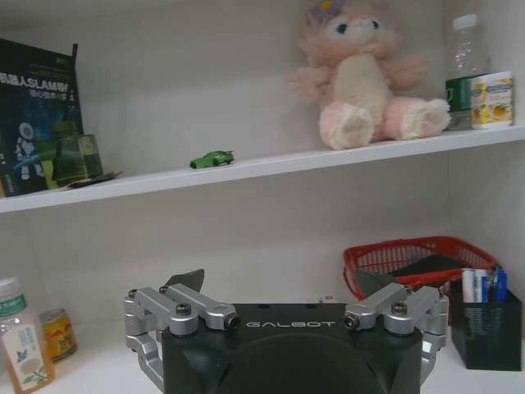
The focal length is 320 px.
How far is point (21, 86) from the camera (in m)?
0.562
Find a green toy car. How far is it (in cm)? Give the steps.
Position in the image: (219, 158)
Edges: (191, 161), (233, 156)
Apparent size = sqrt((233 - 191)^2 + (161 - 156)^2) = 42 px
Physical size ≈ 7.4 cm
Distance from the camera = focal length * physical size / apparent size = 320 * 7.4 / 42 = 56.4 cm
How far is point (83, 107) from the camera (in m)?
0.691
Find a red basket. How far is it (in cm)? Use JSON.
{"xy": [383, 258], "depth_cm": 72.4}
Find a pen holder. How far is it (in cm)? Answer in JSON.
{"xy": [486, 327], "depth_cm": 46.6}
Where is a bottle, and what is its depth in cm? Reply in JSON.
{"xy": [29, 365], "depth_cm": 56.6}
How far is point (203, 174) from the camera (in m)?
0.468
